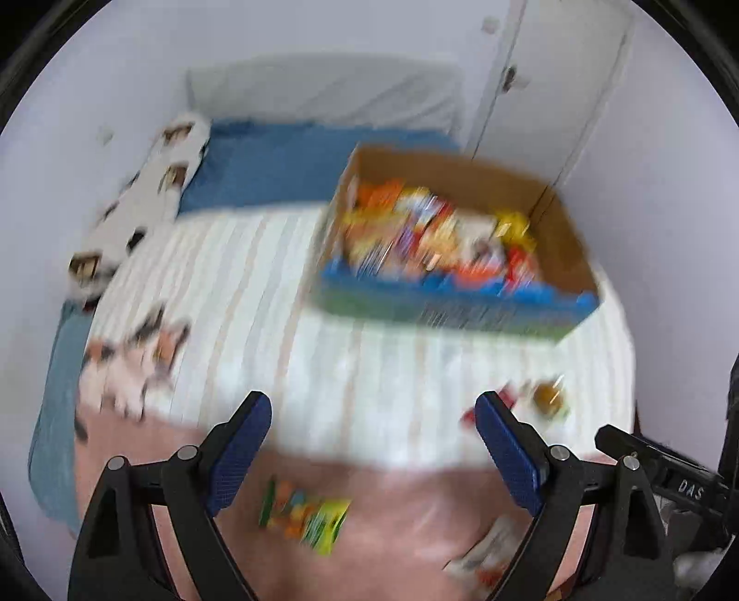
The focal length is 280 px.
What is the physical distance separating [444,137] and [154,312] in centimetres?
153.9

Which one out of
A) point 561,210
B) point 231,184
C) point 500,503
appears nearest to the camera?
point 500,503

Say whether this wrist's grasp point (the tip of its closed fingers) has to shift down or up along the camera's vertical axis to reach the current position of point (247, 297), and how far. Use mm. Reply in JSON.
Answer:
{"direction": "up", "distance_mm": 56}

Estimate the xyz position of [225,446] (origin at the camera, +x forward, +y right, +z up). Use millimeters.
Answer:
(71, -44, -41)

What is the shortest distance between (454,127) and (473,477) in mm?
1754

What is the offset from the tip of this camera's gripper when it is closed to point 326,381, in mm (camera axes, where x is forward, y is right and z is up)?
(174, -49, -41)

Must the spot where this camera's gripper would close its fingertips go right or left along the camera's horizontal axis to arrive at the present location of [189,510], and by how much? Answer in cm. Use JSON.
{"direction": "left", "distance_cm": 4.4}

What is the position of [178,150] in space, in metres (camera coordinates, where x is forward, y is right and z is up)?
(0.879, -0.845, 0.714)

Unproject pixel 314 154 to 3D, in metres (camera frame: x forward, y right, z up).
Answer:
(1.120, -0.255, 0.716)

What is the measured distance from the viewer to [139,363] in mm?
266

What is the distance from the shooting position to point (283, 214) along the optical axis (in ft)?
1.334

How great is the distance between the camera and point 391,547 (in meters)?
0.231

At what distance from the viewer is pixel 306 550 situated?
222 mm

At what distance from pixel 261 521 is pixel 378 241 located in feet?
1.123

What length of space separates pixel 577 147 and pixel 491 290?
2140 millimetres

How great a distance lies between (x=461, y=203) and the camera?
17.41 inches

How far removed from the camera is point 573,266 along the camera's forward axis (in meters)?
0.329

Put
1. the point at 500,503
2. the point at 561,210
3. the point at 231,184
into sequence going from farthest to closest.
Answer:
the point at 231,184 > the point at 561,210 > the point at 500,503

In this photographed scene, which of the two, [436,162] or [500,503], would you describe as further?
[436,162]

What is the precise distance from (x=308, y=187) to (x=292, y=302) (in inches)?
32.22

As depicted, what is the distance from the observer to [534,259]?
16.49 inches

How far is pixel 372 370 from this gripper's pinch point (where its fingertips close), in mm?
187

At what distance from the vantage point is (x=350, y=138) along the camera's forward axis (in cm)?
121.3

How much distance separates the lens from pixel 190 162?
0.909 meters

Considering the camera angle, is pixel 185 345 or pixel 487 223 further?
pixel 487 223

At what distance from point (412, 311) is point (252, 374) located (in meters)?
0.192
